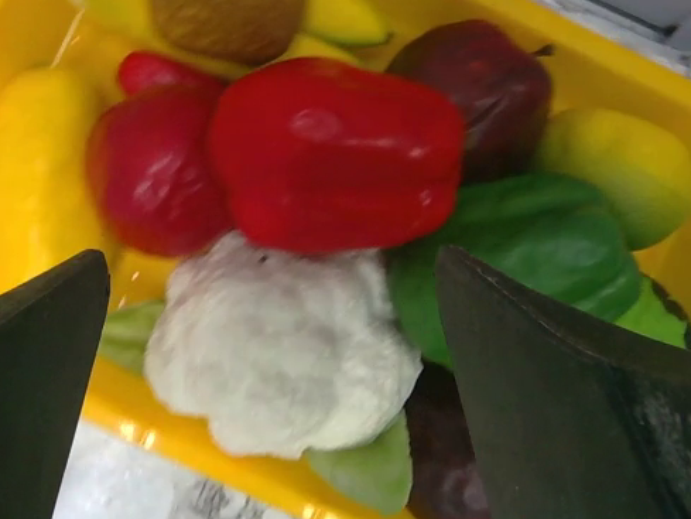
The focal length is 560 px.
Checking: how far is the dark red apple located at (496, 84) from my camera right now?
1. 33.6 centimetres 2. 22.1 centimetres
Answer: 2. 22.1 centimetres
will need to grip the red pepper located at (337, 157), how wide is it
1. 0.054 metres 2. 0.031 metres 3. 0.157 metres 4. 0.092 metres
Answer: 4. 0.092 metres
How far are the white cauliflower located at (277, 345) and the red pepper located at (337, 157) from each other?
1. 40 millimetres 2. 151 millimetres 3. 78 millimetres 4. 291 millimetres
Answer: 3. 78 millimetres
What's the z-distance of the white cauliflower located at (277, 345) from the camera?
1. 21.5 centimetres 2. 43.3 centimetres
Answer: 1. 21.5 centimetres
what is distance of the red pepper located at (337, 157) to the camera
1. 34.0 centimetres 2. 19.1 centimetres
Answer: 2. 19.1 centimetres
